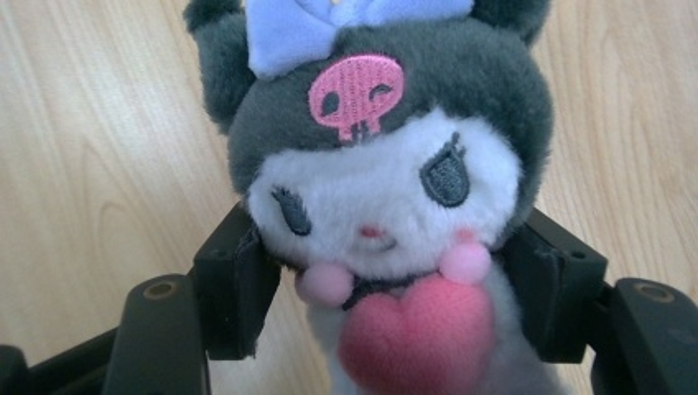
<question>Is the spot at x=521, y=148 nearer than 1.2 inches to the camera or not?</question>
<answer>no</answer>
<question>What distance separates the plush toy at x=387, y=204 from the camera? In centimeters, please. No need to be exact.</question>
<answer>7 centimeters</answer>
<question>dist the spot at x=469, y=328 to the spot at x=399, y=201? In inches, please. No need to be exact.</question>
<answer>1 inch</answer>
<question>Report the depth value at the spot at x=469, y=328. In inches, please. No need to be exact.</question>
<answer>3 inches</answer>
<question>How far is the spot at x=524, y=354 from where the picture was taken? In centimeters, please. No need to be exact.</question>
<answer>7 centimeters</answer>
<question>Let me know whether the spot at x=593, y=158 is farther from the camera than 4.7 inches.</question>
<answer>yes</answer>
